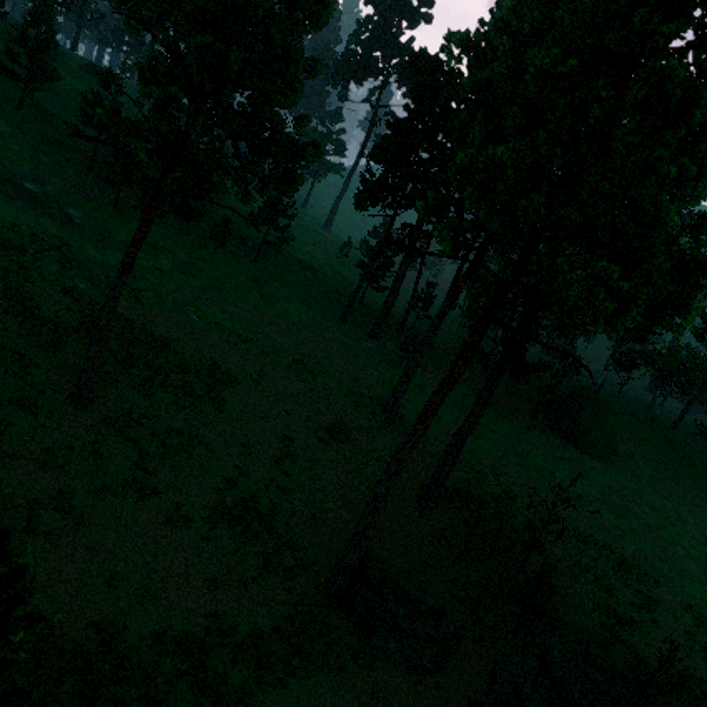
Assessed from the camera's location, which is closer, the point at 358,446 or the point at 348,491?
the point at 348,491

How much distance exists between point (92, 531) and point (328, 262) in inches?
2150

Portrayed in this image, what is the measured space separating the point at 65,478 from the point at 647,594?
30710 millimetres

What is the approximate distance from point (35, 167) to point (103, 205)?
541cm

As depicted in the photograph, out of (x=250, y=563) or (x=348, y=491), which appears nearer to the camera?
(x=250, y=563)

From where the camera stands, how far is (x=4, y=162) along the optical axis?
3780 centimetres

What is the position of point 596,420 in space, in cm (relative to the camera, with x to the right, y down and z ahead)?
(2440, 664, 5087)

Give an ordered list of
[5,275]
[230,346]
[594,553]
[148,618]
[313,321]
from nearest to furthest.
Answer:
[148,618], [5,275], [594,553], [230,346], [313,321]

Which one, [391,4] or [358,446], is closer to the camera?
[358,446]

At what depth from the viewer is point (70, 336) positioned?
28.6 metres

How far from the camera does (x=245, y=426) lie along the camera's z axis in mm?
29951

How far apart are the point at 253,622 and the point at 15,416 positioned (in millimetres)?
12489

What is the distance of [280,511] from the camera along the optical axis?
25.3 metres

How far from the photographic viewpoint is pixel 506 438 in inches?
1764

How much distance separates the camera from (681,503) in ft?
155

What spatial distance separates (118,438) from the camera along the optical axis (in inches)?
952

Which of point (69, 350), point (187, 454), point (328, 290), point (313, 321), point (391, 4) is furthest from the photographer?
point (391, 4)

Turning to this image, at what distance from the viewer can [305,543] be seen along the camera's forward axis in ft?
79.8

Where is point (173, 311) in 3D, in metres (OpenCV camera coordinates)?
(-11.70, -2.89, 37.41)

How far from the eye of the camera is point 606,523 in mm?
36837

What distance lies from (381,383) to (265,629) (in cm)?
2516

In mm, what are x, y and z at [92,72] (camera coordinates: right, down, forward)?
(-31481, -34652, 68373)

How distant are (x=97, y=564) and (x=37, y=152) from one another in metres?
38.3
